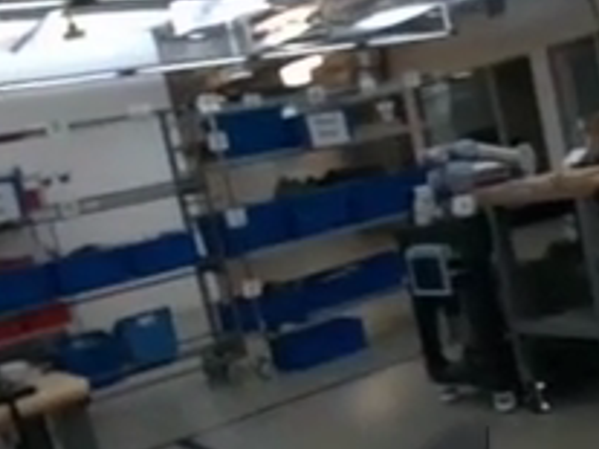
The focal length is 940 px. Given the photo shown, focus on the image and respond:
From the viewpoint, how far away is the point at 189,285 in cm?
576.1

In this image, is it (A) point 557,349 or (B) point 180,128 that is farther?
(B) point 180,128

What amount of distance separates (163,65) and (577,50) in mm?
2443

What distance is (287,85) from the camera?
6088 mm

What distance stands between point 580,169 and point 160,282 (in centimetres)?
277.9

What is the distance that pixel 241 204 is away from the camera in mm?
5861

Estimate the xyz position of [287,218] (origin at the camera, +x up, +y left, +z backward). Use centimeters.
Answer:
(3.1, 4.8, -584.5)

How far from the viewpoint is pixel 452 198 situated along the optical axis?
160.83 inches

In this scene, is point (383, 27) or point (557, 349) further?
point (383, 27)

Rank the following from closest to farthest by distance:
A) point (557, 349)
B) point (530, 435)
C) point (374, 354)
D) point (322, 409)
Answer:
1. point (530, 435)
2. point (557, 349)
3. point (322, 409)
4. point (374, 354)

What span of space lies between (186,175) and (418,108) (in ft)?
4.774

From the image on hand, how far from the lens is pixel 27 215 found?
5450 millimetres

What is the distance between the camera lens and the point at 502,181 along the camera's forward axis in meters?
4.088

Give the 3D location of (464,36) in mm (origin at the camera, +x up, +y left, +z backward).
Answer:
(1163, -1024, -5820)

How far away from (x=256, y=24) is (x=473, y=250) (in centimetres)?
253.2

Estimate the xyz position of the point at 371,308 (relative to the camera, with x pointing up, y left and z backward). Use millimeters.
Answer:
(-524, -461, -5906)

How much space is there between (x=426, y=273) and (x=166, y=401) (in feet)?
6.924

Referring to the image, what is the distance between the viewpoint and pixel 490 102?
5615 mm

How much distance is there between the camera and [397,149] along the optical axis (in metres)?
6.099

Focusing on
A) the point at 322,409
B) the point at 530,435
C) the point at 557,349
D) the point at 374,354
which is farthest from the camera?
the point at 374,354

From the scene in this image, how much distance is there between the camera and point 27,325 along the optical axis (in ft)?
17.478

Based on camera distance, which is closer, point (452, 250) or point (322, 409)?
point (452, 250)

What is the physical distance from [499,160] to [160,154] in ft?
7.782
